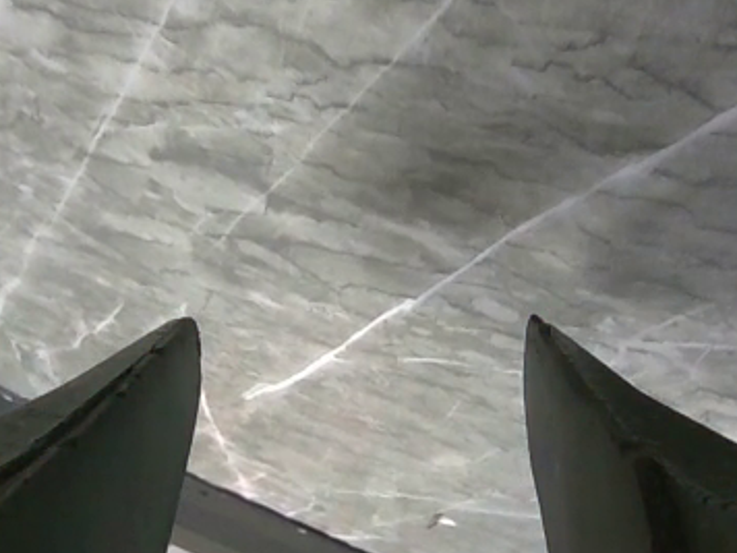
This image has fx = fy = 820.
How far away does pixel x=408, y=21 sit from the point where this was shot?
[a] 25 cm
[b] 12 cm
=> [b] 12 cm
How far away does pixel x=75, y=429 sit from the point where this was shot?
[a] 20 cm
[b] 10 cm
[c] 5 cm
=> [b] 10 cm
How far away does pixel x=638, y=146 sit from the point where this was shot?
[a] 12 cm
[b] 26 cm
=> [a] 12 cm
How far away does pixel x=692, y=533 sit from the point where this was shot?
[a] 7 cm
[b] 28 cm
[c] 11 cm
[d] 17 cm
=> [a] 7 cm
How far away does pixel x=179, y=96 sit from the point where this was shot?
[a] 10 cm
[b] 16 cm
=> [b] 16 cm
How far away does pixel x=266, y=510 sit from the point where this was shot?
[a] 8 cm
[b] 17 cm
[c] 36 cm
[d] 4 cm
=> [c] 36 cm
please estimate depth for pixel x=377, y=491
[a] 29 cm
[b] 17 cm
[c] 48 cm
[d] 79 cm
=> [a] 29 cm
